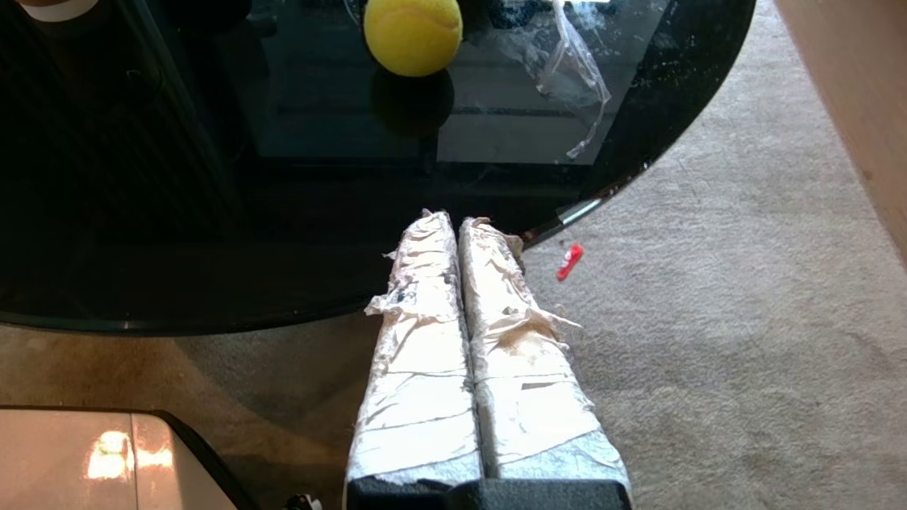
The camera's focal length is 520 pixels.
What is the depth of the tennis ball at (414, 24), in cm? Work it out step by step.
Physical size ≈ 6.5 cm
Edge pixels: (363, 24), (463, 24)
Size in pixels = 463 − 363 = 100 px
Depth = focal length × physical size / size in pixels = 520 × 6.5 / 100 = 33.8 cm
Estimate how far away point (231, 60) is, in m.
0.376
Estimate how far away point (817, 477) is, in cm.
64.9
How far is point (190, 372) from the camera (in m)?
0.706
